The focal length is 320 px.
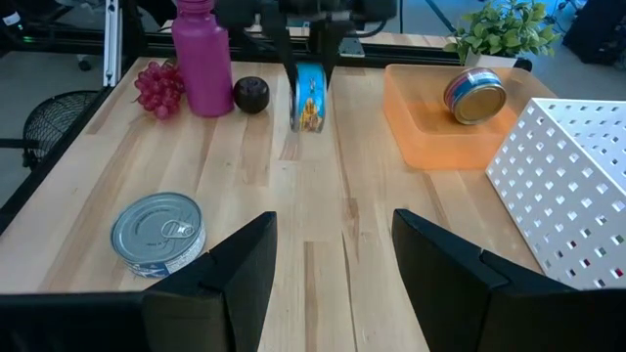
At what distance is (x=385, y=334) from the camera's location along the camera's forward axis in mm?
287

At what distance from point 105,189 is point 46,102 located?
2.787ft

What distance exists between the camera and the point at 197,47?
0.416m

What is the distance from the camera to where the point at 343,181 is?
0.419 metres

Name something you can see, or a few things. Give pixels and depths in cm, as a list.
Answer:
- blue can (312, 96): 35.1 cm

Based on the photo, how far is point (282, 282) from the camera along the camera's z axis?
0.316 m

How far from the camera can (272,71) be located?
61.0 cm

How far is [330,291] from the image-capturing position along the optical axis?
312mm

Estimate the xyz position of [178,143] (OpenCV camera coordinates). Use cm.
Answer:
(-18.8, -4.2, 44.9)

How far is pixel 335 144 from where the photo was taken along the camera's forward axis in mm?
471

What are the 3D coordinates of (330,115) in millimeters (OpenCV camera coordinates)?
(30, -93, 521)

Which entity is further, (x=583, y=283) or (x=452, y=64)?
(x=452, y=64)

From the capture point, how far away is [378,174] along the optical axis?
43.2cm

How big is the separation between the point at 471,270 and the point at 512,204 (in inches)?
15.31

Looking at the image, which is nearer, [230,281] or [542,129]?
[230,281]

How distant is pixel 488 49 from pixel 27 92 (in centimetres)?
228.0

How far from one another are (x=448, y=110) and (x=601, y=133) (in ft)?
0.693

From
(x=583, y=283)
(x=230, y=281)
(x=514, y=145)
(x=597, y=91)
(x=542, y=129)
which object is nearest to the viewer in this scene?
(x=230, y=281)
